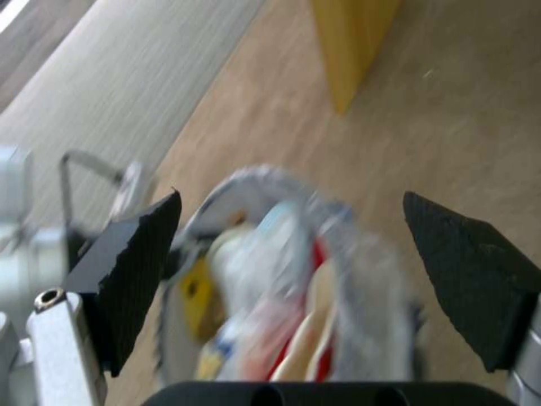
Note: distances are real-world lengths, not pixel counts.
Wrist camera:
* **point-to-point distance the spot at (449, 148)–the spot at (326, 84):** 14 inches
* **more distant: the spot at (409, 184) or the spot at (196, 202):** the spot at (196, 202)
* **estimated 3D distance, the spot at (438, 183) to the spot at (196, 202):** 26 inches
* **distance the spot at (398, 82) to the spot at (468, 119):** 7 inches
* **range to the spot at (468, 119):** 23 inches
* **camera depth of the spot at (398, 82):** 27 inches
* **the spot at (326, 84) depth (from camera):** 32 inches
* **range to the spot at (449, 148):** 23 inches
